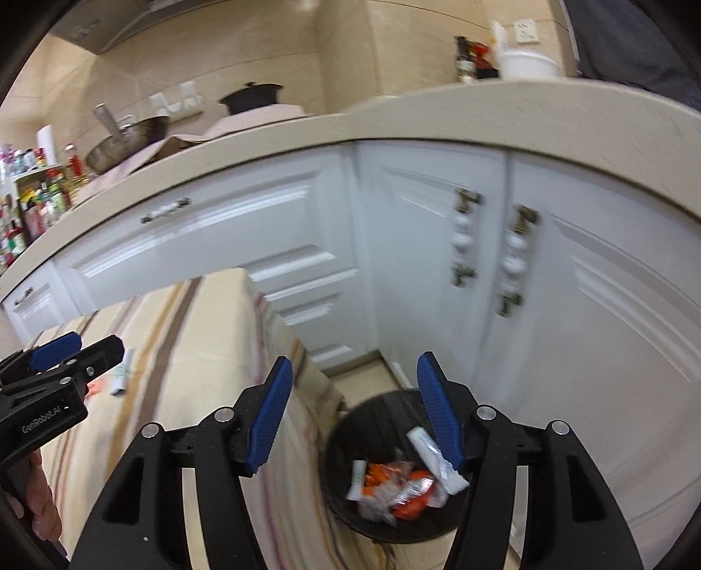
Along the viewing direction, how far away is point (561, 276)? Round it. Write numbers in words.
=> Nineteen centimetres
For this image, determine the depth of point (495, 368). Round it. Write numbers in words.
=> Thirty-two centimetres
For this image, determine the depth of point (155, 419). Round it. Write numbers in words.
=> Seventeen centimetres
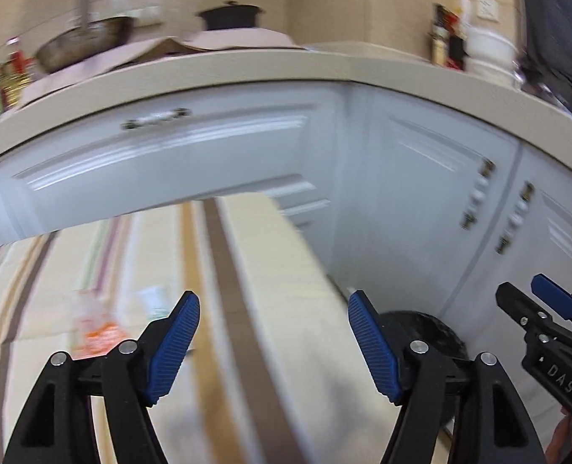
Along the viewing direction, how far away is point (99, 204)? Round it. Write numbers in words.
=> Forty-two centimetres
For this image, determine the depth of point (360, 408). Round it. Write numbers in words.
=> Fifteen centimetres
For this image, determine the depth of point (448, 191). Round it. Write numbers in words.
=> Thirty-eight centimetres
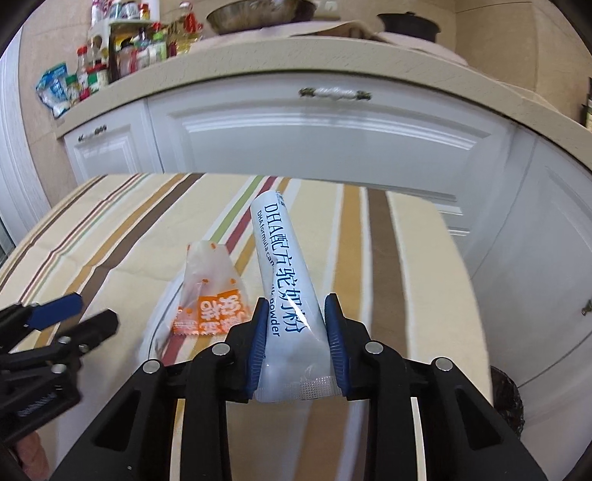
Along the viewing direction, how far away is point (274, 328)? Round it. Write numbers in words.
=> Eleven centimetres
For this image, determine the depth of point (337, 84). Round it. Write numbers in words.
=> Thirty-three centimetres
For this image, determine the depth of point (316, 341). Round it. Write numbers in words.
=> Eleven centimetres
